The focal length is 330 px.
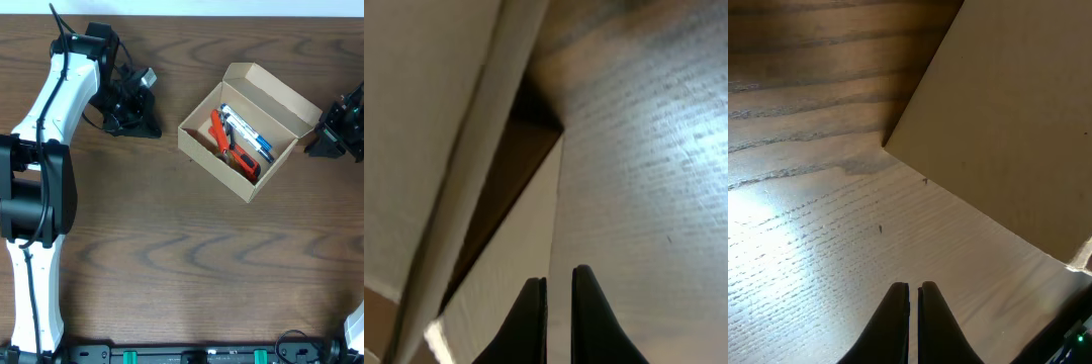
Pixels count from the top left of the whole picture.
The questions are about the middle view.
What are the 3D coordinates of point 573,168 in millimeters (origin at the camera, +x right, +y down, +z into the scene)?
(14, -7, 168)

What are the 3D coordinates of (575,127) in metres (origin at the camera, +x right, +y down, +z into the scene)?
(0.014, -0.025, 0.151)

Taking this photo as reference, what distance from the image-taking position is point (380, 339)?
0.211 metres

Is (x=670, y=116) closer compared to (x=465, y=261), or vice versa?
(x=465, y=261)

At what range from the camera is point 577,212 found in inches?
7.40

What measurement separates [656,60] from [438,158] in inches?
3.32

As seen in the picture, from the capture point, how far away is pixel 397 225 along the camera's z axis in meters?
0.087

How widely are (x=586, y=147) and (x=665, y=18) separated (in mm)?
64

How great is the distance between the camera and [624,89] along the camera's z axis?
0.130 m

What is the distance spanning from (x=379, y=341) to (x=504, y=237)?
156mm

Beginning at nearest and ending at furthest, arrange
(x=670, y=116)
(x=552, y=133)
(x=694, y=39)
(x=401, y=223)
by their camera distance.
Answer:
(x=401, y=223), (x=694, y=39), (x=670, y=116), (x=552, y=133)

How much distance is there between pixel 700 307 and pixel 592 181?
0.108m

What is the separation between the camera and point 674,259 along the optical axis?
180 millimetres

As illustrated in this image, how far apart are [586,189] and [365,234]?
11.0 cm

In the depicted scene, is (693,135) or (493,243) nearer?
(493,243)

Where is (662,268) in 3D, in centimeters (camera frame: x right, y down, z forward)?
(6.8, 5.0, 18.9)

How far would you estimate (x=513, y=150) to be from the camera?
14.2 centimetres

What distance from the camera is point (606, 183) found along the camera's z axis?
0.165m

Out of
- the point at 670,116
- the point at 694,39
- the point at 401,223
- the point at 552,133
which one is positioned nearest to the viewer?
the point at 401,223

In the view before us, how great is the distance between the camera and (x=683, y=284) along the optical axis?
0.190 m

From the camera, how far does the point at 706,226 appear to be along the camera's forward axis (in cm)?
15.6

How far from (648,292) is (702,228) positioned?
0.071 meters
